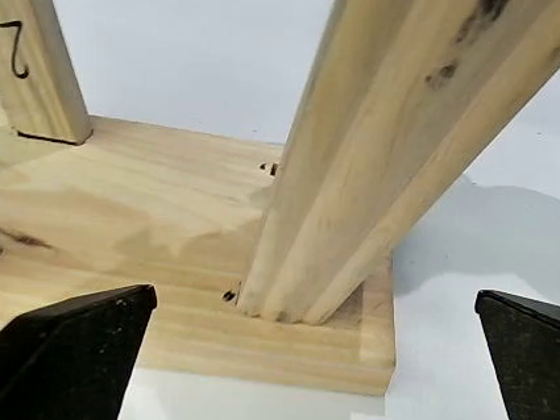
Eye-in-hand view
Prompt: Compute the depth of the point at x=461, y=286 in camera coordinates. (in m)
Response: About 0.217 m from the camera.

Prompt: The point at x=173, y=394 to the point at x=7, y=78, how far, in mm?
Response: Close to 173 mm.

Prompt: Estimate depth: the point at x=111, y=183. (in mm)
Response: 221 mm, roughly.

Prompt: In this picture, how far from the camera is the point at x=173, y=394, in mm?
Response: Roughly 168 mm.

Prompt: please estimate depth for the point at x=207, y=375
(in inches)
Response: Roughly 6.8 in.

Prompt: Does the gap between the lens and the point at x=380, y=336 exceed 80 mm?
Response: yes

